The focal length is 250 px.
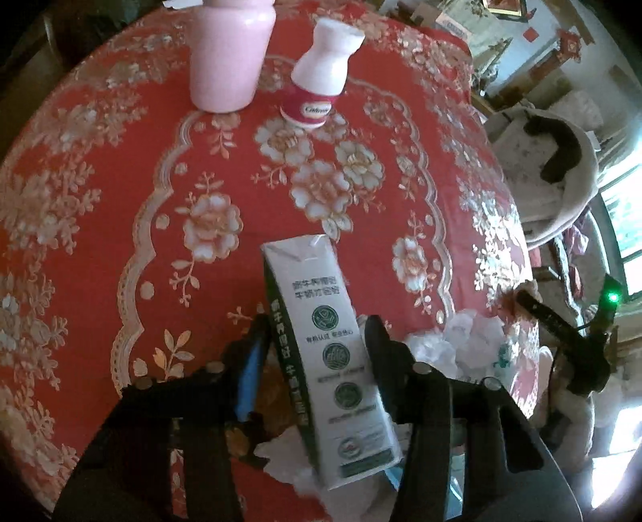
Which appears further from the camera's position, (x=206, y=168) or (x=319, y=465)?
(x=206, y=168)

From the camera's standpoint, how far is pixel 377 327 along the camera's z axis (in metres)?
0.105

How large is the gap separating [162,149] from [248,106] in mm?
98

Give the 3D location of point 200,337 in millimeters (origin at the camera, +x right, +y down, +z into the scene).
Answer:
(-74, 47, 139)

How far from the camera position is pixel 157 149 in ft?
0.533

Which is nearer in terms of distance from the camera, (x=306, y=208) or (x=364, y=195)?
(x=306, y=208)

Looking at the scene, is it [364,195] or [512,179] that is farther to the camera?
[512,179]

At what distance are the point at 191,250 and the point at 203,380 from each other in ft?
0.346

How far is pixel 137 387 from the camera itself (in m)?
0.060

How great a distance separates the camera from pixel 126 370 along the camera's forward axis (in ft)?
0.370

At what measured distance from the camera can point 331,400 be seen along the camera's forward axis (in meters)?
0.091

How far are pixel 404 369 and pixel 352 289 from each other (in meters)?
0.108

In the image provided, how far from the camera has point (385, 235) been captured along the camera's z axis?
21.1 centimetres

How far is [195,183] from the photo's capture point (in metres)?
0.167

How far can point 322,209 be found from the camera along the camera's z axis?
19.7 centimetres

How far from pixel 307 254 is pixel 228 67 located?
172 mm

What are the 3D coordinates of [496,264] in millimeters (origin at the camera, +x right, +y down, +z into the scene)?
(239, 2, 270)
